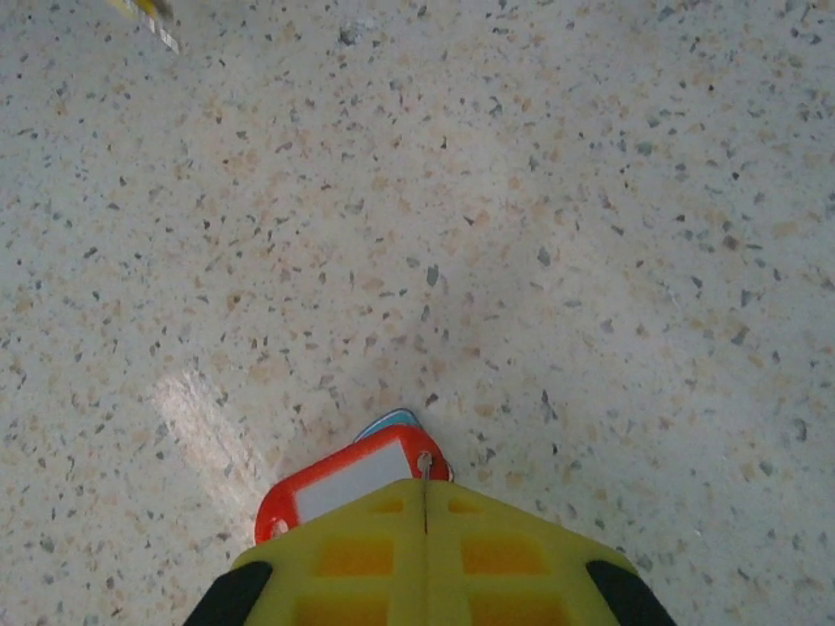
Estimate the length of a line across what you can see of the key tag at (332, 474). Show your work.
Real size: about 4.2 cm
Edges: (263, 497), (433, 441)
Size in pixels = sqrt((433 - 263)^2 + (497 - 441)^2) = 179 px
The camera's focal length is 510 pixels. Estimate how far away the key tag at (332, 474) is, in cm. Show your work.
Depth = focal length * real size / size in pixels = 510 * 4.2 / 179 = 12.0 cm
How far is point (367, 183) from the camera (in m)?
0.13
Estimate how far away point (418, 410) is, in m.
0.12
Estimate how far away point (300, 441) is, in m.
0.12
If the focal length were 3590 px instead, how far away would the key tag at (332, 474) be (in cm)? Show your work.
Depth = focal length * real size / size in pixels = 3590 * 4.2 / 179 = 84.2 cm
